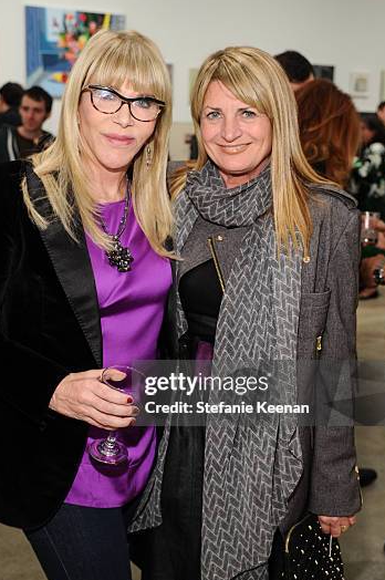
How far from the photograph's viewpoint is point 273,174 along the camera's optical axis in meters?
1.89

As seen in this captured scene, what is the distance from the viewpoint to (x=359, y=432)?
4965 mm

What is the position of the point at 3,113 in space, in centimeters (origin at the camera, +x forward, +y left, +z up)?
(589, 143, 133)

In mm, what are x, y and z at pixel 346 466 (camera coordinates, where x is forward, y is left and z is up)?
(1942, -381, -435)

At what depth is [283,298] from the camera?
6.05ft

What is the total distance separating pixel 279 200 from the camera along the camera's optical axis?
6.13 feet

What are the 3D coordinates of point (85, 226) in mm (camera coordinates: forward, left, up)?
(1754, 240, 143)

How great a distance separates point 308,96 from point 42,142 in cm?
190

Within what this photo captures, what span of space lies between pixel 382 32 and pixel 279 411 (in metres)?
9.04

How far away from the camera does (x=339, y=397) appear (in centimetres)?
196

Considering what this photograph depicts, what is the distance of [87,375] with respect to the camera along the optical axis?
160 centimetres

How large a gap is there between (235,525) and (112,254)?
743 millimetres

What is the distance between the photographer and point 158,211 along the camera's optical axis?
1.94m

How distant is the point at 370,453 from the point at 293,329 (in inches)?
118

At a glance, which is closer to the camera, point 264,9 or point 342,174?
point 342,174

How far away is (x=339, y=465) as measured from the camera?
194 cm

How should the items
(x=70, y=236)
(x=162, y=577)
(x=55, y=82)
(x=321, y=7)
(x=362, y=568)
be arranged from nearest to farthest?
(x=70, y=236)
(x=162, y=577)
(x=362, y=568)
(x=55, y=82)
(x=321, y=7)

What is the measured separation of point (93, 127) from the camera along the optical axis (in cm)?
177

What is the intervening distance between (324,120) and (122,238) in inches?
80.0

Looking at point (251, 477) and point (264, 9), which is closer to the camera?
point (251, 477)

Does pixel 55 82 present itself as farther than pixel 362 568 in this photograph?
Yes

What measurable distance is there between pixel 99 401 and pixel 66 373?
162 mm

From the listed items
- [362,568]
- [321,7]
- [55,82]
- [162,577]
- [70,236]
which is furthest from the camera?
[321,7]
